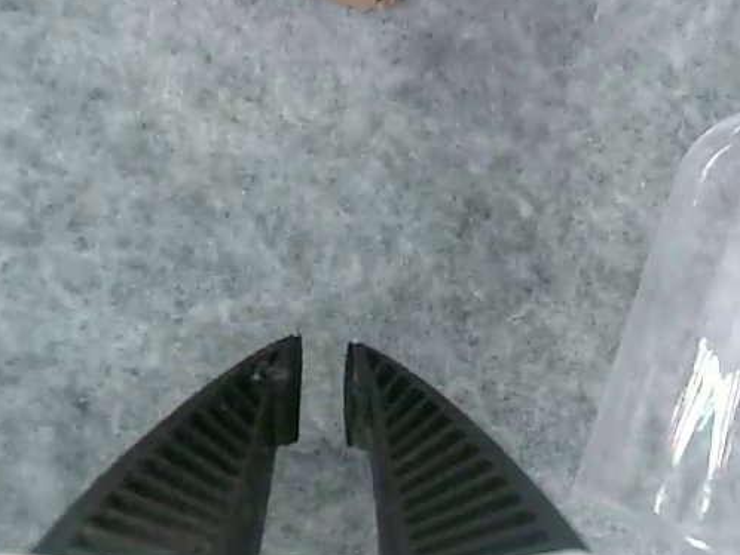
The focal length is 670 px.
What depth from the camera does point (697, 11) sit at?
0.554ft

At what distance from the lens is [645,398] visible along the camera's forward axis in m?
0.16

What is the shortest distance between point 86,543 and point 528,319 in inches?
4.08

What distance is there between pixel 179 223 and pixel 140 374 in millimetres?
31

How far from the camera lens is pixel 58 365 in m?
0.13

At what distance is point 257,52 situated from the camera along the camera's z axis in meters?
0.14

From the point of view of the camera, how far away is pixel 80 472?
0.13m

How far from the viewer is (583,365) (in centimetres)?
15.8

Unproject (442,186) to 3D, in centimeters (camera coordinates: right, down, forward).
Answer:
(1.6, -2.1, 15.1)

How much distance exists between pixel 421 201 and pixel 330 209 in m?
0.02

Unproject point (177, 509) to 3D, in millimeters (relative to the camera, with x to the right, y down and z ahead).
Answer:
(-25, 30, 88)

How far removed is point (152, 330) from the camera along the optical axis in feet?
0.44

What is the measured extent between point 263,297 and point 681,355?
102 millimetres

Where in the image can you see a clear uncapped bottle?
[718,343]

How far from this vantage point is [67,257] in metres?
0.13
